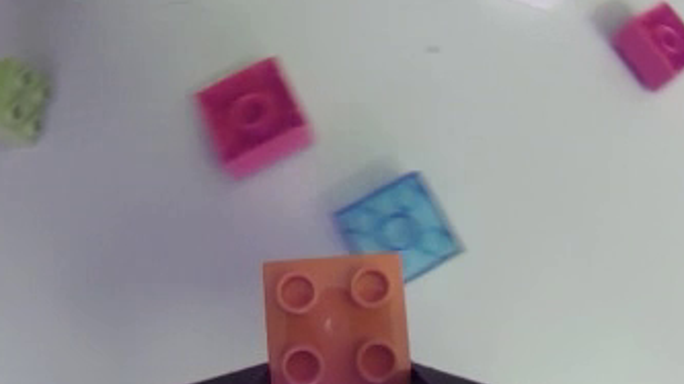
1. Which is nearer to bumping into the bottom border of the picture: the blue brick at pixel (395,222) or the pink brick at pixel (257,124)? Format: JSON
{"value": "the blue brick"}
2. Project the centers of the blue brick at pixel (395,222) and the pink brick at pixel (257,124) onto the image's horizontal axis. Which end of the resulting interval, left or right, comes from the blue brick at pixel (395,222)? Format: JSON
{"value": "right"}
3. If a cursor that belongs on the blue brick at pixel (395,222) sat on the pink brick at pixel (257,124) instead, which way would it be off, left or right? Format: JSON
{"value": "left"}
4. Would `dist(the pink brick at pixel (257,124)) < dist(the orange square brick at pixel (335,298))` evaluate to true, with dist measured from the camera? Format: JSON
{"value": "no"}
